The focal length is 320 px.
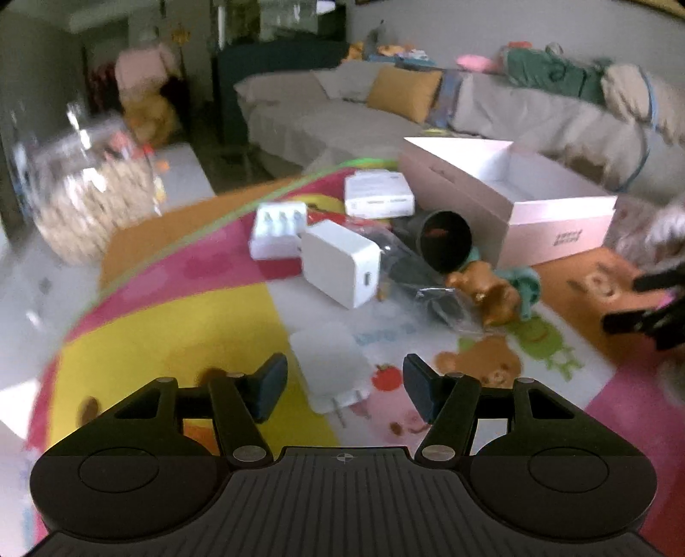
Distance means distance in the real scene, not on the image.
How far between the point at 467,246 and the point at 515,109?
41.18 inches

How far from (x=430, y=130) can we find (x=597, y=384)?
1176 millimetres

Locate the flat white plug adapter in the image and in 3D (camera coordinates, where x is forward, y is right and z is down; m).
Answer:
[329,364], at (0.182, -0.008, 0.047)

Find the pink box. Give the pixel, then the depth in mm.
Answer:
(561,227), 244 mm

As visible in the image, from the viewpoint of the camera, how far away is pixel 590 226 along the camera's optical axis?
263 millimetres

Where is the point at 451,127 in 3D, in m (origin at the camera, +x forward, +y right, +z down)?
(1.196, 0.461, -0.659)

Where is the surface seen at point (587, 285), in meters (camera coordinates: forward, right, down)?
(0.241, 0.234, 0.003)

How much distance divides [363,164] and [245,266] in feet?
0.955

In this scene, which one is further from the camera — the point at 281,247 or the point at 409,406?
the point at 281,247

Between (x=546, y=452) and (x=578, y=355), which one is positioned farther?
(x=578, y=355)

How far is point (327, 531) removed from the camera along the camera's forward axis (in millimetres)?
39

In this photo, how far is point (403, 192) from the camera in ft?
1.008

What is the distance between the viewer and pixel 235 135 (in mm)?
1888

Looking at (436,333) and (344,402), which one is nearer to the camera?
(344,402)

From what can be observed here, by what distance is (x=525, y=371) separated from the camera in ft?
0.573

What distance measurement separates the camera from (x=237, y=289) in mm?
229

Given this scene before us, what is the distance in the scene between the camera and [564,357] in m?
0.180

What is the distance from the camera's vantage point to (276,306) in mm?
218

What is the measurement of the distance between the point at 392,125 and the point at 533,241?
106.4cm
